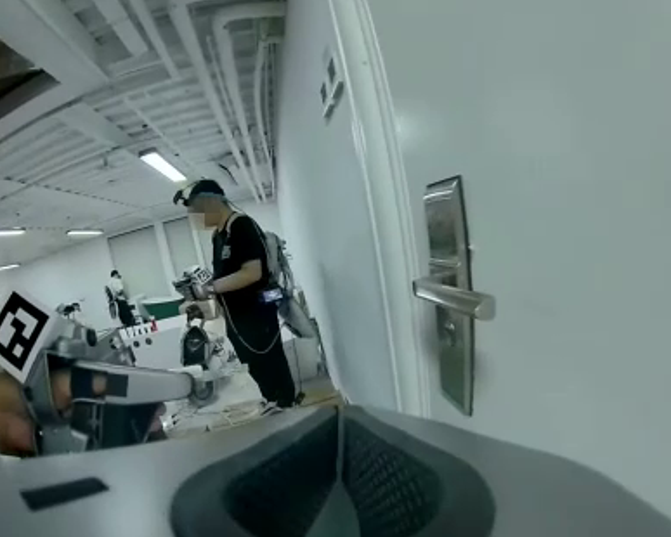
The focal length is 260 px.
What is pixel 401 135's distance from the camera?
36.4 cm

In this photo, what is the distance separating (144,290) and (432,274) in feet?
15.515

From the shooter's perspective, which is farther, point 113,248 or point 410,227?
point 113,248

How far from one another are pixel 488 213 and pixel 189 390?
0.329 metres

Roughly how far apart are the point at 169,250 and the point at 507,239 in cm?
458.7

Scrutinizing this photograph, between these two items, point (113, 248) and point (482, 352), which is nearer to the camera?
point (482, 352)

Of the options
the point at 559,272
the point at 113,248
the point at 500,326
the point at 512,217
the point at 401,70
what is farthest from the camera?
the point at 113,248

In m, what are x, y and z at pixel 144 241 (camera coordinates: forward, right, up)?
(3.760, -3.102, 0.465)

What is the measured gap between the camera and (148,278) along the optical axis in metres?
3.777

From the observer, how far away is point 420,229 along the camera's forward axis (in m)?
0.368

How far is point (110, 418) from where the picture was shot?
16.8cm

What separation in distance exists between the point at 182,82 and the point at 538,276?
2.552m

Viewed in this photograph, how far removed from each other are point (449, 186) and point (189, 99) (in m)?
2.605

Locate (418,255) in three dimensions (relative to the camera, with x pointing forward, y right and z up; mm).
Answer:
(384, 125, 20)

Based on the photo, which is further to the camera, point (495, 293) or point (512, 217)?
point (495, 293)

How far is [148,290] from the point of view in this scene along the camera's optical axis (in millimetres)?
3780

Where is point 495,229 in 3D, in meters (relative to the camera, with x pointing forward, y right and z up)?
(0.235, 0.157, 0.040)

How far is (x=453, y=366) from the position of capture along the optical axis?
1.112ft

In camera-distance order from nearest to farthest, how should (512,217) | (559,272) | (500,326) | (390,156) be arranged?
(559,272)
(512,217)
(500,326)
(390,156)

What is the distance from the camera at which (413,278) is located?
1.359 ft

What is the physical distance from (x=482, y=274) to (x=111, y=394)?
0.368 m

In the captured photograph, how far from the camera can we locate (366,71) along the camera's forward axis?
0.398 meters

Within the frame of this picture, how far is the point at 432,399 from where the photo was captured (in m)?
0.414
